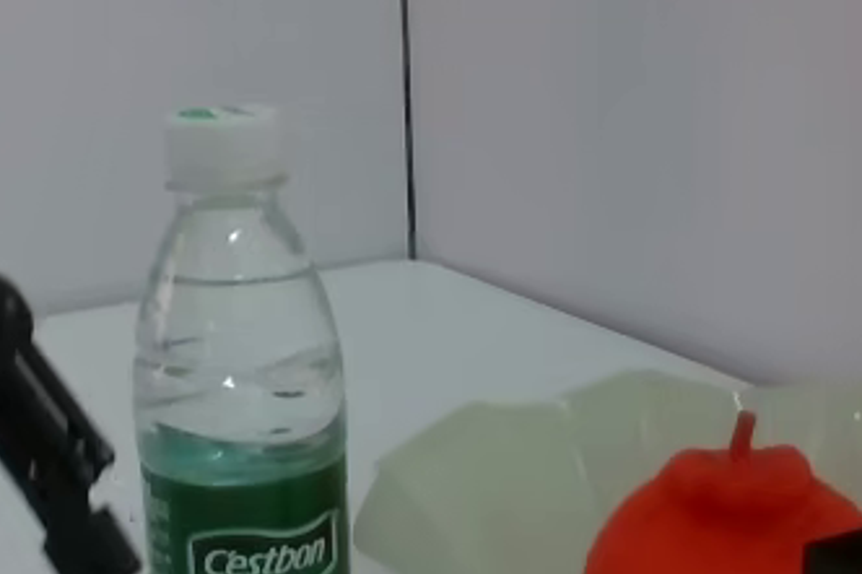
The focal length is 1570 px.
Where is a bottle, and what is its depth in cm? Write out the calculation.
Pixel: (240, 414)
Edges: (139, 430), (344, 422)
Size in pixels = sqrt((344 - 139)**2 + (430 - 422)**2) = 205 px
True size ~ 5.7 cm
Depth = focal length * true size / size in pixels = 1570 * 5.7 / 205 = 43.7 cm
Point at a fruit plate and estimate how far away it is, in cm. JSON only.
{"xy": [489, 510], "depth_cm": 52.9}
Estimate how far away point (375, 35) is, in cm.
97.2
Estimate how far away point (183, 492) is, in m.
0.428
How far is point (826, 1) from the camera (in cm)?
67.5
